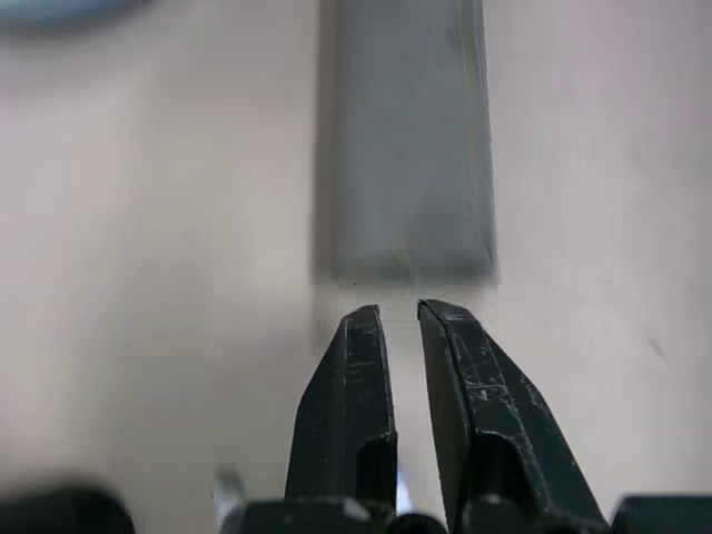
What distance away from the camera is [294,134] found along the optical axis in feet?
0.601

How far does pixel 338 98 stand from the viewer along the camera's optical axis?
17.8cm

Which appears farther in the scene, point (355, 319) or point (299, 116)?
point (299, 116)

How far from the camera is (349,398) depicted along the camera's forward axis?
67 millimetres

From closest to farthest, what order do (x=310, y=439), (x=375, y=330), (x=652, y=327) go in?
(x=310, y=439), (x=375, y=330), (x=652, y=327)

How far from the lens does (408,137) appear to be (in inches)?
6.58

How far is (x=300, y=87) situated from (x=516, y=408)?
16.3 cm

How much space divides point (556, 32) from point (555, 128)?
1.73 inches

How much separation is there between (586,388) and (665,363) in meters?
0.029

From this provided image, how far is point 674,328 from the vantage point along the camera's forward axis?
6.14 inches

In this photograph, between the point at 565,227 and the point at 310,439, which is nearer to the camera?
the point at 310,439

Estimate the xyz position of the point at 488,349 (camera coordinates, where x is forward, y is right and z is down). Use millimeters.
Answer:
(76, 23, 14)

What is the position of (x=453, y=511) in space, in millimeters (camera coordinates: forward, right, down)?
(68, 15, 38)

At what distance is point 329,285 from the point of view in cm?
16.9

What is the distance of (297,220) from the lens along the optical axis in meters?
0.177

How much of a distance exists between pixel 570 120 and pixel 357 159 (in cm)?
8.7

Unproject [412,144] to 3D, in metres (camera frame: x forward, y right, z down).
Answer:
(0.167, 0.021, -0.048)

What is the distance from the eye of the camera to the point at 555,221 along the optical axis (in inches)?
6.56

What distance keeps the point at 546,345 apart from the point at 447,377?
0.102 meters

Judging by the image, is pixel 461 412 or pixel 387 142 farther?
pixel 387 142

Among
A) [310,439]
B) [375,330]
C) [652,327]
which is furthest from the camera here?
[652,327]

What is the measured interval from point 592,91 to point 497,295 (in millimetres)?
94

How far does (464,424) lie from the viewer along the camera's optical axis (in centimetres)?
6.3
